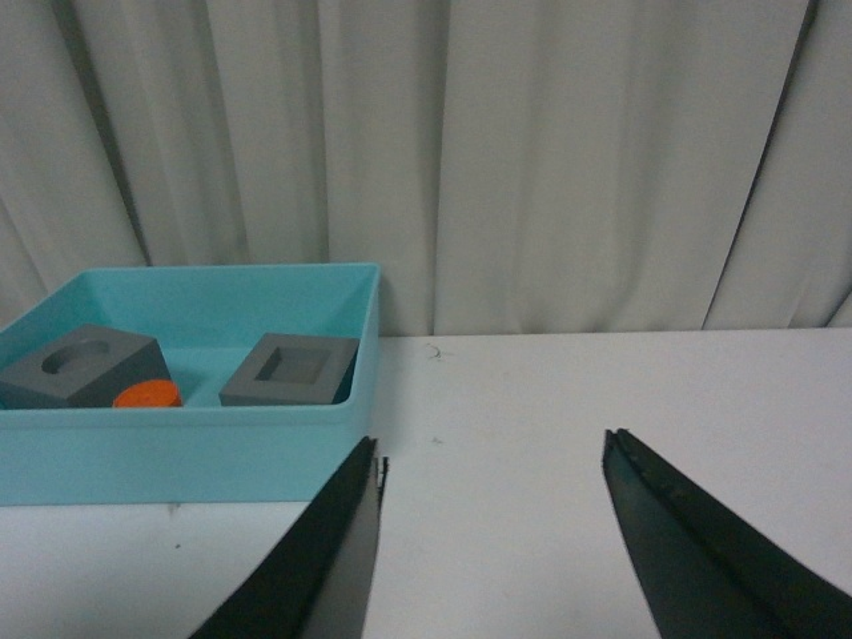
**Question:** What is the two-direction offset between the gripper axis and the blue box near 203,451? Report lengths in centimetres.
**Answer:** left: 17.0, then down: 20.0

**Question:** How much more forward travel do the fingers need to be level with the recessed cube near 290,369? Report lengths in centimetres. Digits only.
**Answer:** 29.6

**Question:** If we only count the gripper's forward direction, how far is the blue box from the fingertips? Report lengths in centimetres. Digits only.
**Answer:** 20.8

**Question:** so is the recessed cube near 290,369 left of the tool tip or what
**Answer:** Yes

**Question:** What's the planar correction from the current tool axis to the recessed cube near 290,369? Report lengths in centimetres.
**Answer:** left: 12.5, then down: 18.9

